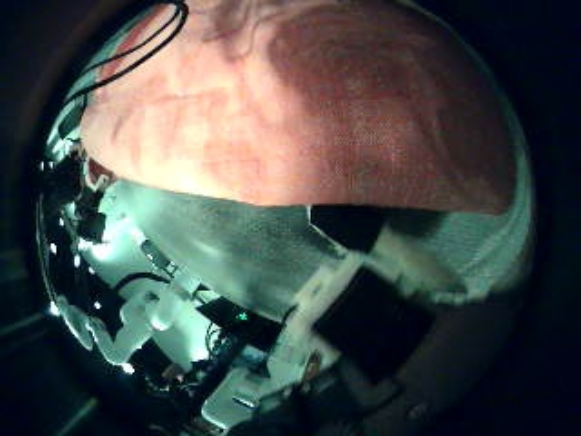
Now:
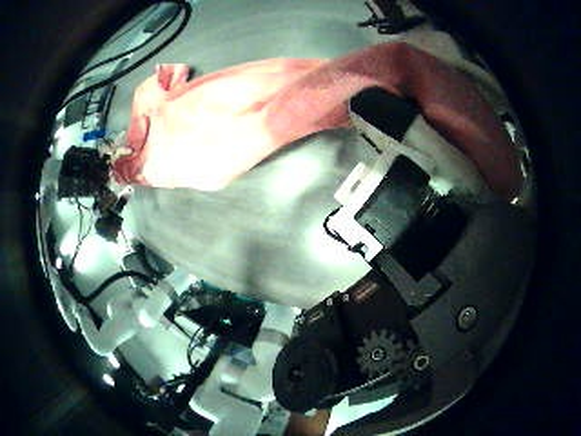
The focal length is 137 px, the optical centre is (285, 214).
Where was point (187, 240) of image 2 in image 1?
[180, 253]
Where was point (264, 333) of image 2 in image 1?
[278, 348]
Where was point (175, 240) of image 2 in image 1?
[169, 249]
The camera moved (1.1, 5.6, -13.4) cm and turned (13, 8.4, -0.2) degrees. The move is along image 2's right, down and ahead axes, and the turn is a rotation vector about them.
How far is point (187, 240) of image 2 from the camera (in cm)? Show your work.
Match in image 1: (180, 253)
Lens distortion: too large to triangulate
Depth ≈ 30.3 cm
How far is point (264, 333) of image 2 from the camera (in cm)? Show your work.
Match in image 1: (278, 348)
Lens distortion: too large to triangulate
Depth ≈ 29.9 cm
